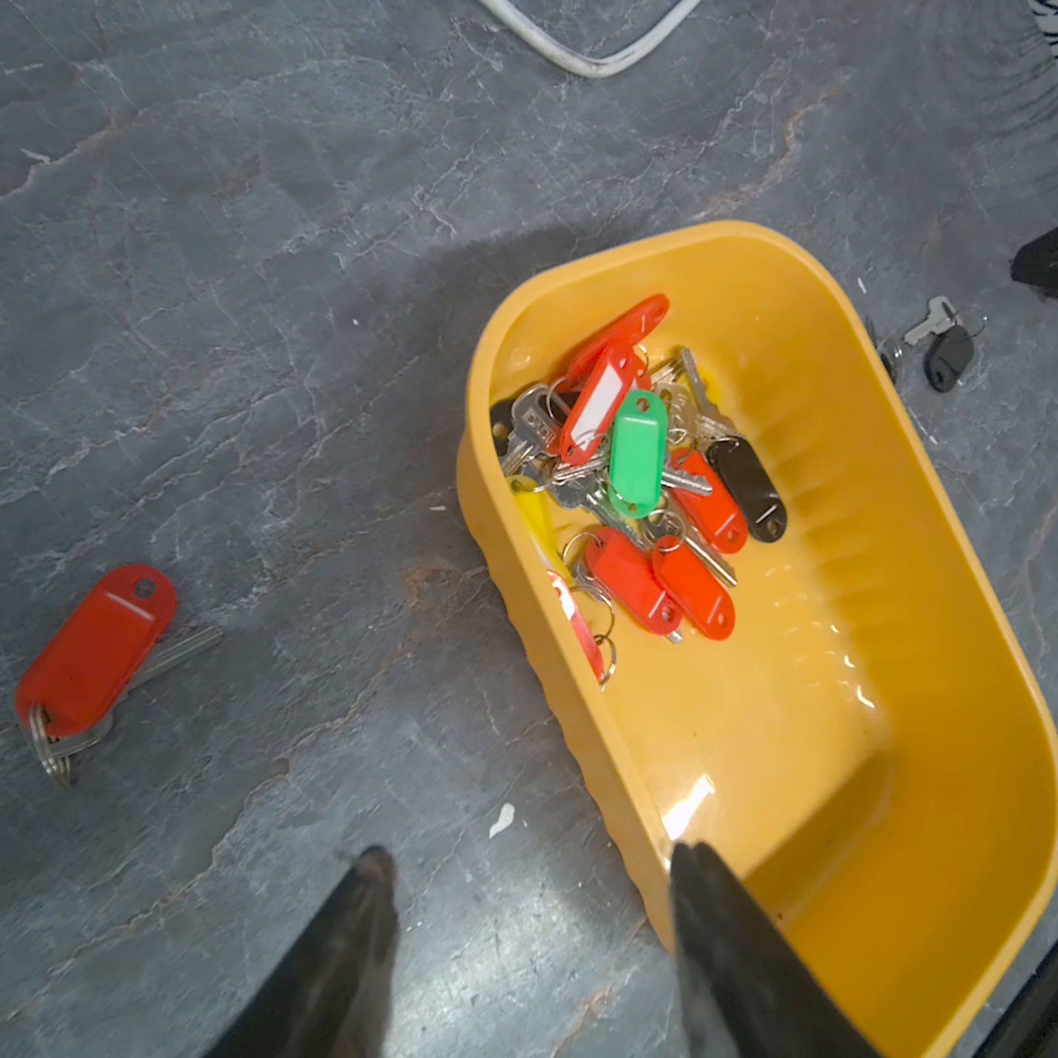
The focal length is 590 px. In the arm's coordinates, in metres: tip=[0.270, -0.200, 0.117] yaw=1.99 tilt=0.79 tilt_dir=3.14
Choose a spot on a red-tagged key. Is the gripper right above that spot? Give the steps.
Red-tagged key: at (97, 650)
Spot straight below the gripper: (404, 777)
Error right in the picture: about -0.089 m
Error up in the picture: about 0.038 m
Picture right, in the arm's axes = (cos(yaw), sin(yaw)) = (cos(1.99), sin(1.99)) = (-0.407, 0.913)
Picture up, in the arm's axes = (-sin(yaw), cos(yaw)) = (-0.913, -0.407)
Move = error right * picture right + error up * picture up = -0.089 * (-0.407, 0.913) + 0.038 * (-0.913, -0.407) = (0.002, -0.097) m
Goal = tip + move = (0.270, -0.200) + (0.002, -0.097) = (0.272, -0.297) m
Distance to move = sqrt(0.002^2 + (-0.097)^2) = 0.097 m
Lined up (within 0.02 m)? 0.097 >= 0.02, so no
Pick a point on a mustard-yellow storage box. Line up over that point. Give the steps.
Mustard-yellow storage box: at (885, 640)
Spot straight below the gripper: (404, 777)
Error right in the picture: about 0.199 m
Error up in the picture: about 0.046 m
Picture right, in the arm's axes = (cos(yaw), sin(yaw)) = (cos(1.99), sin(1.99)) = (-0.407, 0.913)
Picture up, in the arm's axes = (-sin(yaw), cos(yaw)) = (-0.913, -0.407)
Move = error right * picture right + error up * picture up = 0.199 * (-0.407, 0.913) + 0.046 * (-0.913, -0.407) = (-0.123, 0.163) m
Goal = tip + move = (0.270, -0.200) + (-0.123, 0.163) = (0.147, -0.037) m
Distance to move = sqrt((-0.123)^2 + 0.163^2) = 0.204 m
Lined up before the move (within 0.02 m)? 0.204 >= 0.02, so no
